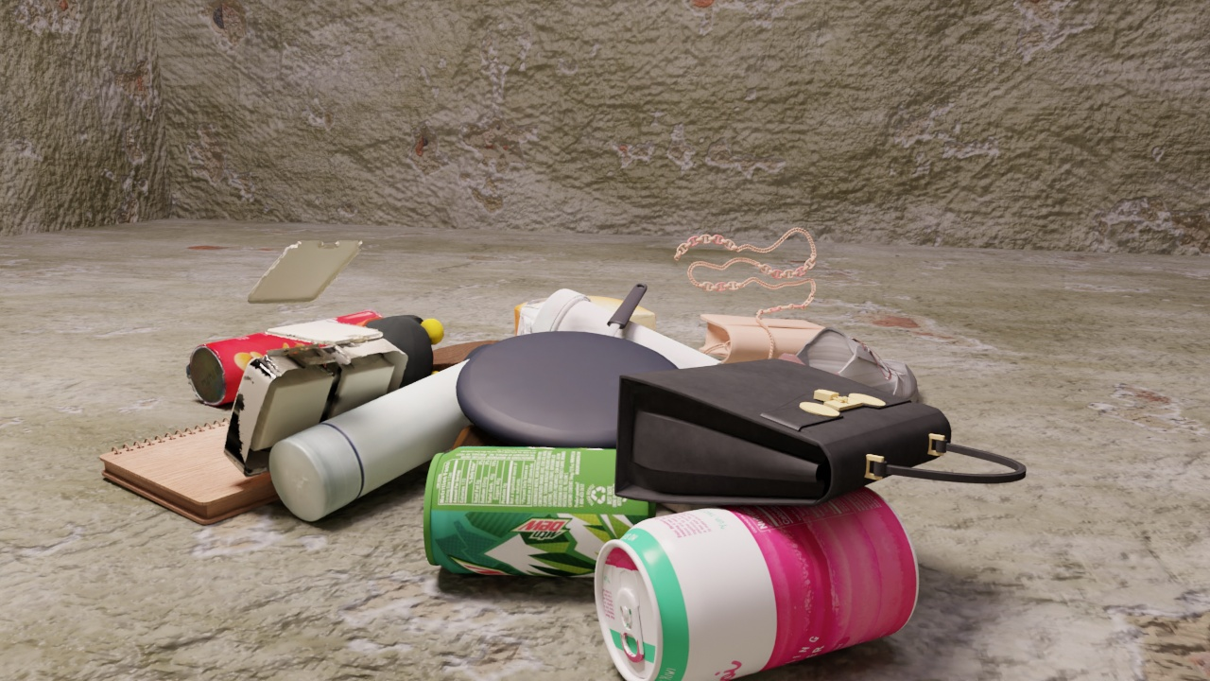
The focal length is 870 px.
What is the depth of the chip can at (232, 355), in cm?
100.7
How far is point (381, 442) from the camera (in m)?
0.691
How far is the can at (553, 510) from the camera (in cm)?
57.0
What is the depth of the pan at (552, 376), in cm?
80.0
